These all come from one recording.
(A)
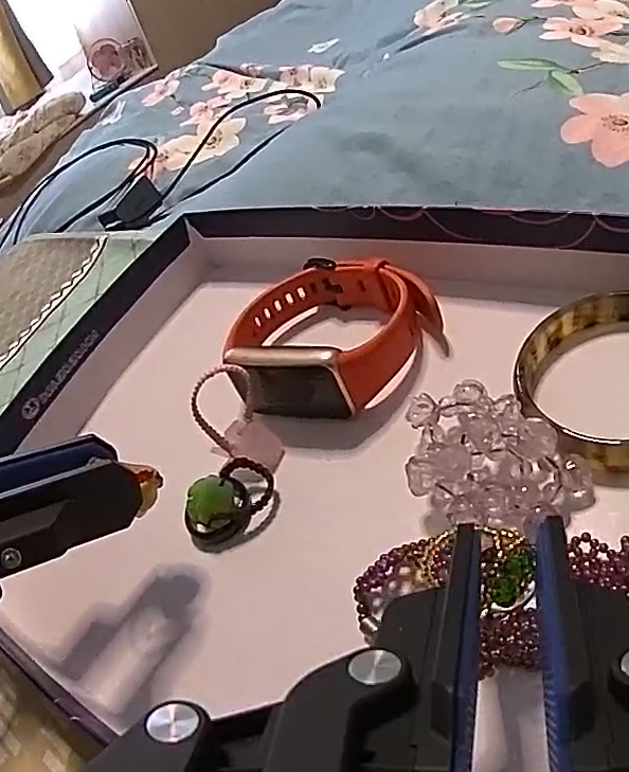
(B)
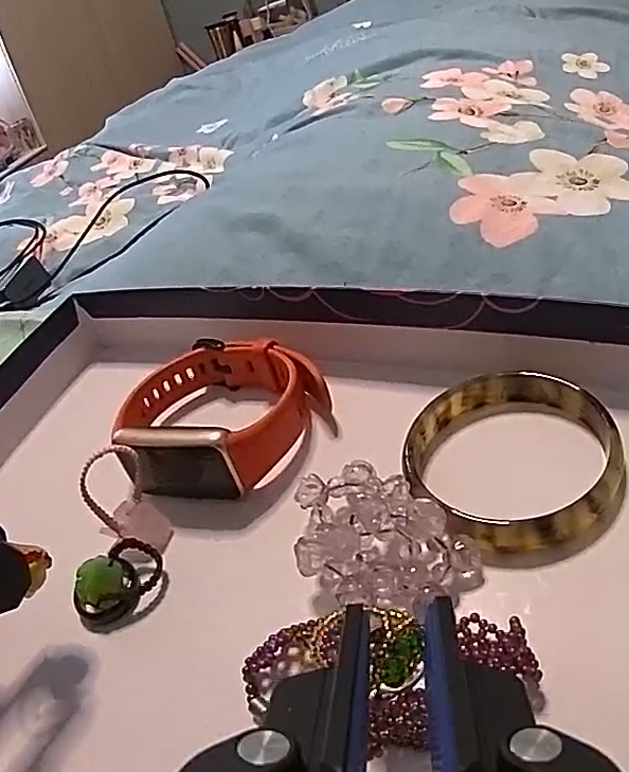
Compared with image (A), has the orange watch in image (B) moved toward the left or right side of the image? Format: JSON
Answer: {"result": "left"}
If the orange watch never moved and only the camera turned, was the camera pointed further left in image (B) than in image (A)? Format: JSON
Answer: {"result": "no"}
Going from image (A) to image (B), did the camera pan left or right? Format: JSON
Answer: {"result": "right"}
